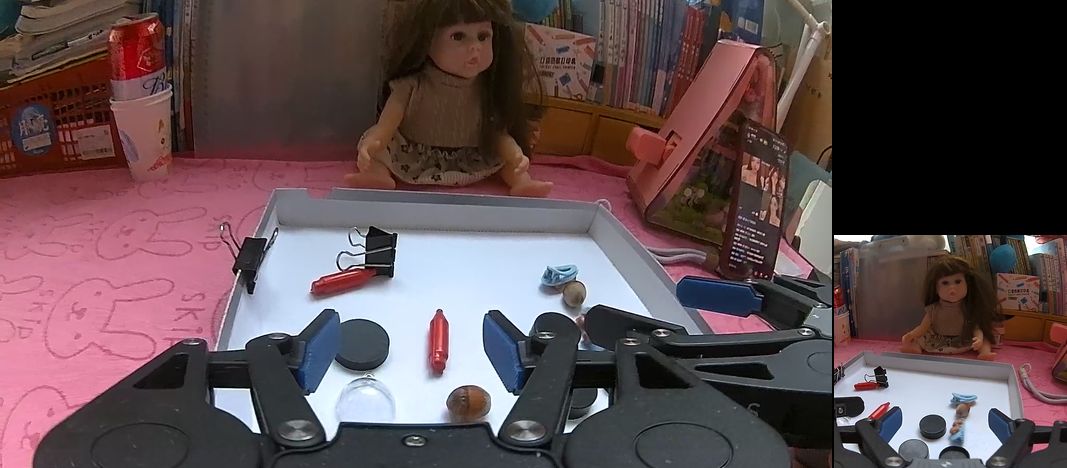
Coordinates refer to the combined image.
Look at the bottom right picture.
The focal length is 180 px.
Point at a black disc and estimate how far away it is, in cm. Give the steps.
Pixel: (933, 426)
Edge pixels: (919, 428), (946, 426)
Span in pixels = √((946 - 919)² + (428 - 426)²) = 27 px
Actual span ≈ 3.3 cm
Depth = focal length × actual span / span in pixels = 180 × 3.3 / 27 = 22.0 cm
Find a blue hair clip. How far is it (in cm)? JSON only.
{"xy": [963, 398], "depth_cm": 25.6}
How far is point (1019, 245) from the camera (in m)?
0.401
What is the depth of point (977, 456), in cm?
18.3
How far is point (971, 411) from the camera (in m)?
0.249
